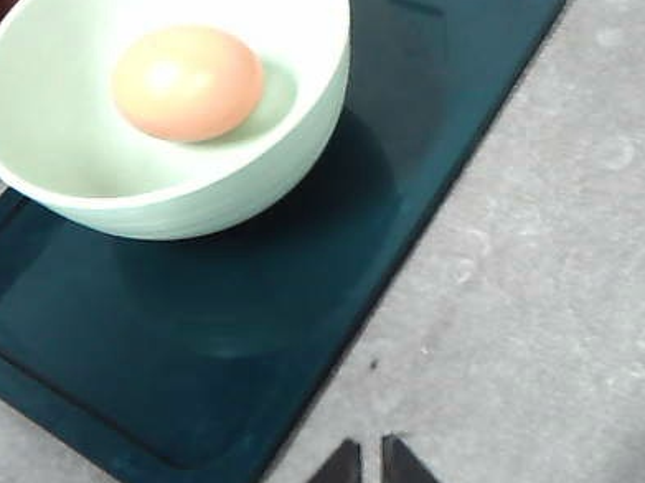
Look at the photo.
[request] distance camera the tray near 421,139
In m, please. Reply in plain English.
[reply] From the lens, the tray near 421,139 is about 0.285 metres away.
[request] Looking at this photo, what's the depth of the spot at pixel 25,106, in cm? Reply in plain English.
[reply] In camera coordinates, the spot at pixel 25,106 has a depth of 27.5 centimetres.
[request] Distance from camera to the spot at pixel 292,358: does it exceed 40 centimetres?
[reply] No.
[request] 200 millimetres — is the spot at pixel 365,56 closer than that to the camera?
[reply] No.
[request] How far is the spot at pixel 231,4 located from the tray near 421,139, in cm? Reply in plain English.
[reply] Taking depth into account, the spot at pixel 231,4 and the tray near 421,139 are 9.2 centimetres apart.
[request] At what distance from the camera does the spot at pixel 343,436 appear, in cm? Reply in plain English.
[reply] The estimated depth of the spot at pixel 343,436 from the camera is 23.7 centimetres.
